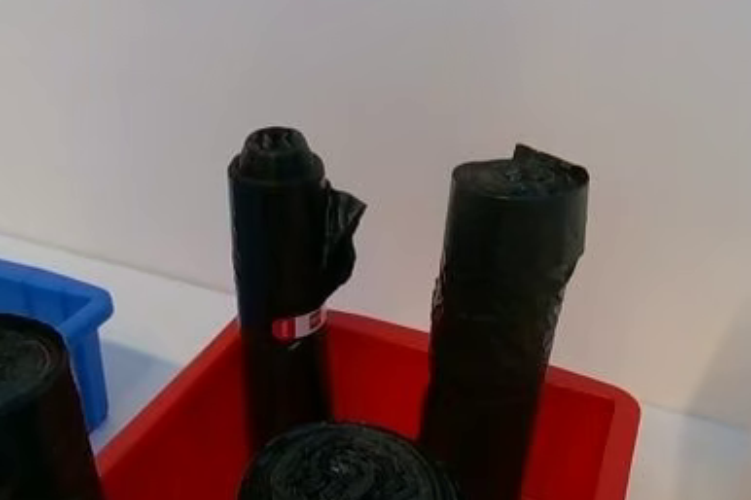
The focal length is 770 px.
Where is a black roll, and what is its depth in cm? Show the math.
Pixel: (512, 248)
Opposite edges: (432, 329), (552, 347)
Apparent span = √((552 − 432)² + (347 − 329)²) = 121 px
Actual span ≈ 4.4 cm
Distance = focal length × actual span ÷ apparent span = 770 × 4.4 ÷ 121 = 28.0 cm
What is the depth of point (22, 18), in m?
0.468
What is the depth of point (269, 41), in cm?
40.6
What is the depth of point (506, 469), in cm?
30.8
